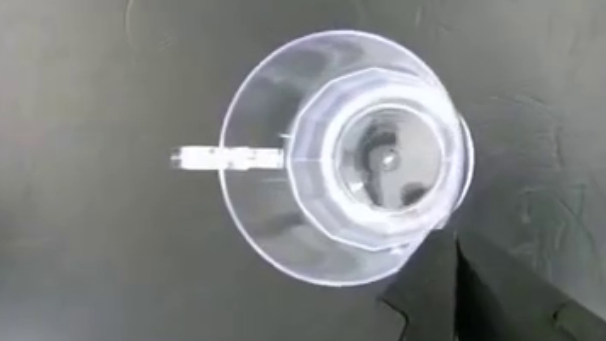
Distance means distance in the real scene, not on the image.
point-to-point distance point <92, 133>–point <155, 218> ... 0.05 meters.
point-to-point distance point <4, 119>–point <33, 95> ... 0.02 meters.
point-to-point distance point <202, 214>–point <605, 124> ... 0.17 meters.
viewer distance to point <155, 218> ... 0.26 meters.
